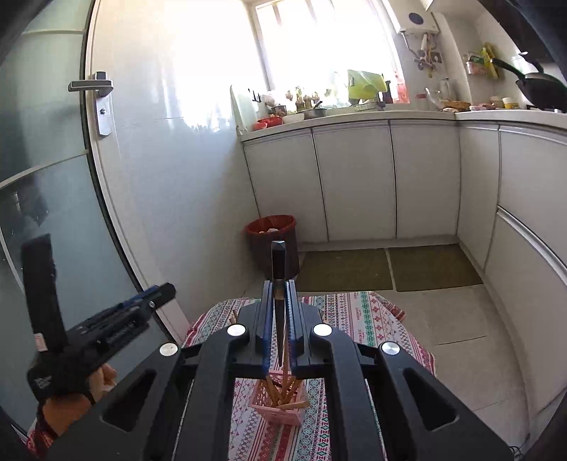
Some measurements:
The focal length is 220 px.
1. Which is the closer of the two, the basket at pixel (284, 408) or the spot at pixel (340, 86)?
The basket at pixel (284, 408).
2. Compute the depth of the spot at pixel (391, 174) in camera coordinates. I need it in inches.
39.2 inches.
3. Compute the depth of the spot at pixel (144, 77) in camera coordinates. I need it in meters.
0.507 meters.
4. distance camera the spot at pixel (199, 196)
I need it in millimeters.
845 millimeters.
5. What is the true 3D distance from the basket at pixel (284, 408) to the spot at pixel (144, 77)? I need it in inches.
38.4 inches.
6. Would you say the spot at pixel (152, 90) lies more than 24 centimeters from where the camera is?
Yes.
